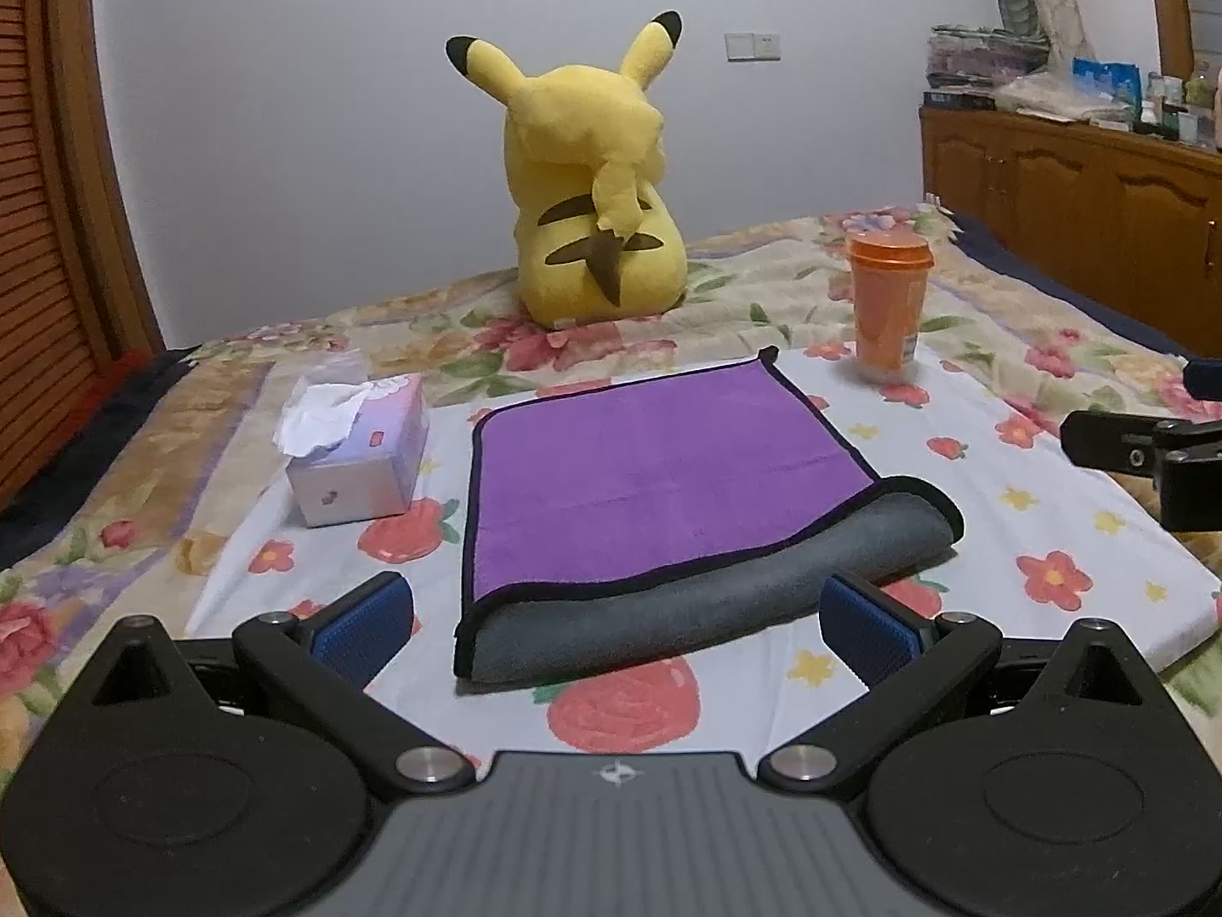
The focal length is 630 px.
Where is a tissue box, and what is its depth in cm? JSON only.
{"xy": [361, 478], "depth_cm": 44.9}
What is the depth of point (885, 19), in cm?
158.6
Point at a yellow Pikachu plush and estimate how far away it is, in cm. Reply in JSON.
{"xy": [598, 240], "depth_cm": 76.2}
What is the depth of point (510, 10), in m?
1.45
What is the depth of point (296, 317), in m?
1.73
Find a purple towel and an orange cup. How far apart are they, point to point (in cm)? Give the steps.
Purple towel: at (626, 481), depth ≈ 47.1 cm
Orange cup: at (891, 263), depth ≈ 50.9 cm
Difference across the image ≈ 29.9 cm
Depth difference = 50.9 − 47.1 = 3.8 cm
Distance = √(difference across the image² + depth difference²) = √(29.9² + 3.8²) = 30.1 cm
